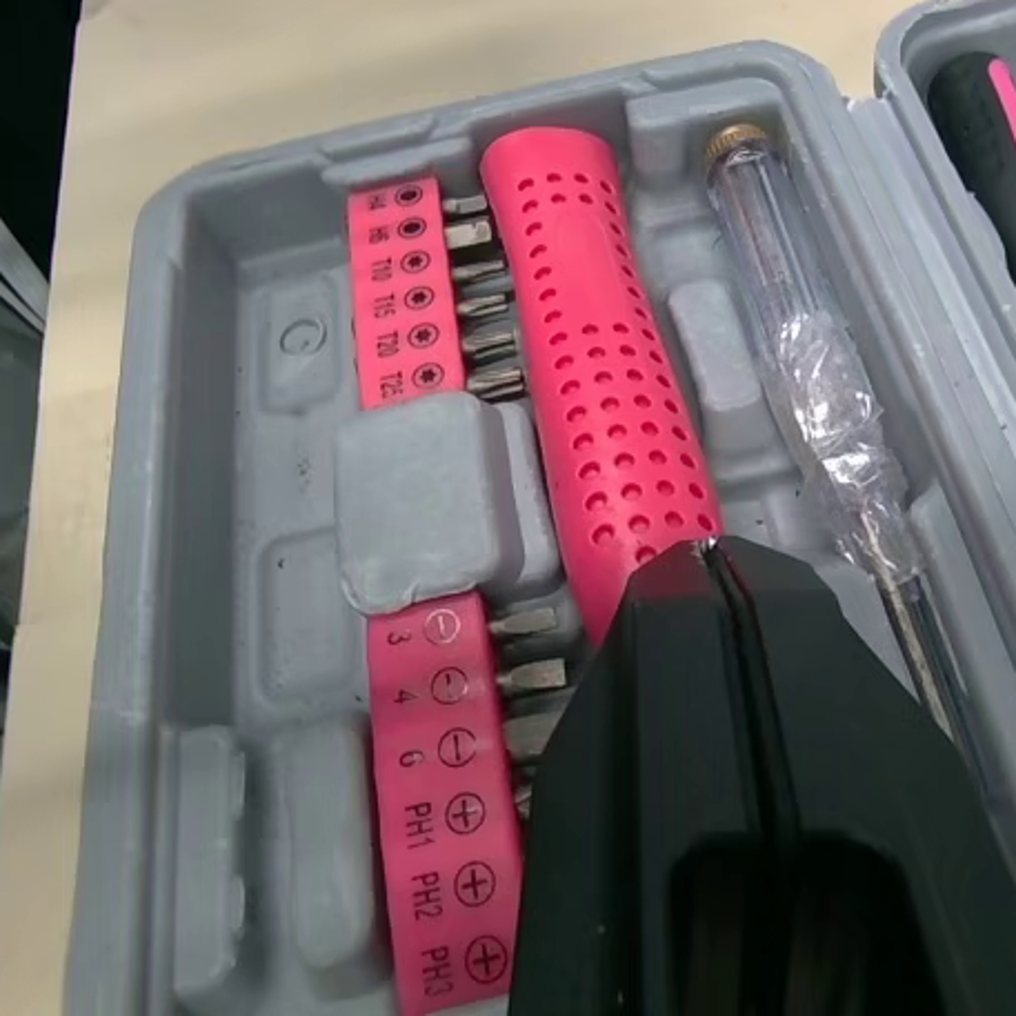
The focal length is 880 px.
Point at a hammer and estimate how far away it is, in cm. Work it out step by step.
Position in the image: (574, 370)
Opposite edges: (530, 393), (672, 363)
Span in pixels = √((672 − 530)² + (393 − 363)²) = 145 px
Physical span ≈ 2.1 cm
Depth = focal length × physical span / span in pixels = 880 × 2.1 / 145 = 12.7 cm
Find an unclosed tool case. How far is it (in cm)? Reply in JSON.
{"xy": [194, 261], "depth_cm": 15.1}
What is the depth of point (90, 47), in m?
0.213
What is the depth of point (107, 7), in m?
0.220
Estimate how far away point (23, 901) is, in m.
0.123
